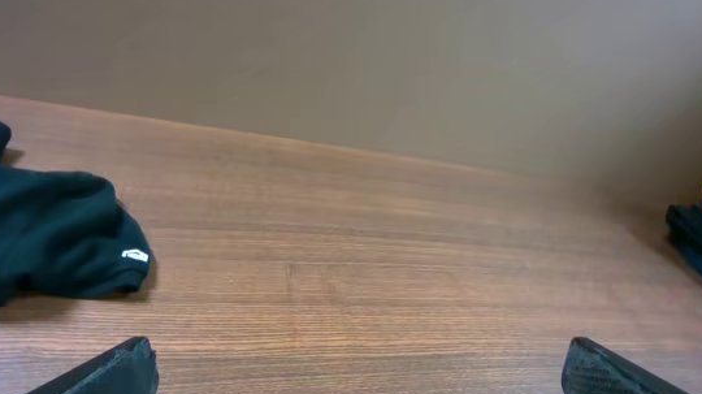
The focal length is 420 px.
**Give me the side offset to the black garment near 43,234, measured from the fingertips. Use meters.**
left 0.214 meters

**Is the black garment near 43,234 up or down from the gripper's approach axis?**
down

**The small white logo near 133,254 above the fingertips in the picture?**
yes

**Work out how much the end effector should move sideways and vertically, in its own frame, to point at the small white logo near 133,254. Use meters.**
left 0.172 meters / down 0.096 meters

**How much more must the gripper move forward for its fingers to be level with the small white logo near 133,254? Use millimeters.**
196 millimeters

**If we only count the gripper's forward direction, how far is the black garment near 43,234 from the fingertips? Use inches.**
6.8 inches

